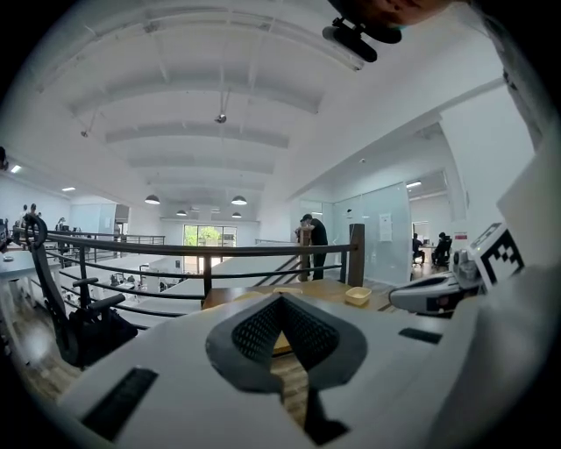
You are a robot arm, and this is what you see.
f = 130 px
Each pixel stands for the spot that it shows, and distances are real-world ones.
The point at 186,230 is how far from the point at 251,165?
=> 4.23 m
What's the z-distance of the point at 289,222 from the camera?
=> 4.03 m
From the camera, how far is the point at 307,131?
=> 2.54 m
Give me the depth of the point at 193,285.
=> 2.16 m
What distance is the point at 317,191 from the camera at?
=> 4.37 m
Need depth of the point at 271,186 from the camera.
=> 4.94 m
Is the point at 251,165 located more distant from the camera compared to the point at 186,230? Reply YES or NO.
=> NO
